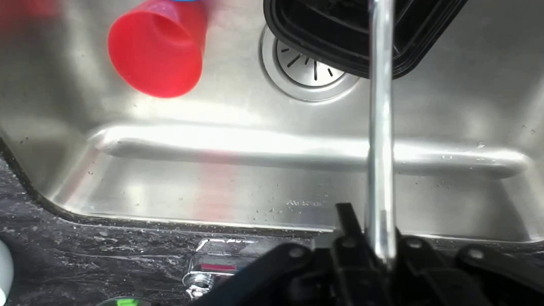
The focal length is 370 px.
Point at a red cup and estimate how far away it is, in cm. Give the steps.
Position in the image: (159, 56)
Opposite edges: (108, 49), (204, 49)
Apparent size = 204 - 108 = 96 px
Actual size ≈ 7.7 cm
Distance from the camera = focal length · actual size / apparent size = 370 · 7.7 / 96 = 29.7 cm
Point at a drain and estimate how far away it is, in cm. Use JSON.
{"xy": [306, 71], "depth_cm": 41.0}
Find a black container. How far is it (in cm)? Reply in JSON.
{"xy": [341, 50], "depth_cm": 33.9}
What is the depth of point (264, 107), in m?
0.435
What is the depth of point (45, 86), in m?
0.363
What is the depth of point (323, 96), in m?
0.424
